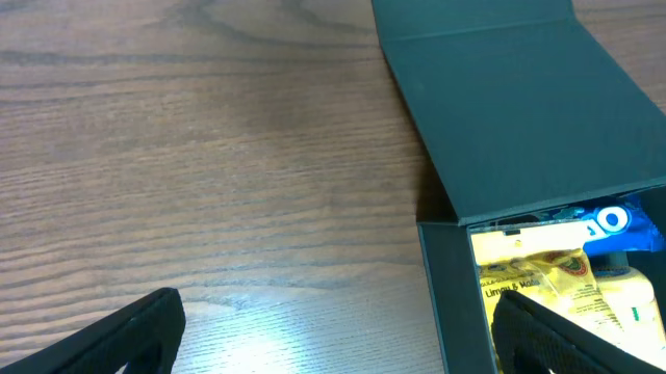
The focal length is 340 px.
[request] From where this photo was taken, how far away is point (131,101)? In millimetres, please.
[reply] 276
[request] Could you estimate how far point (78,190) is from the camera? In millimetres, please.
[reply] 267
[request] How much further away from here is point (625,57) than point (107,359)? In millimetres, please.
[reply] 267
[request] Checking: how far is point (423,59) from my camera right now? In millimetres, please.
[reply] 291
[request] is the camera less than 100 millimeters away from point (600,195)
True or false?
[reply] false
[request] In this picture, how far from the camera is point (257,143)? In millimetres, please.
[reply] 286
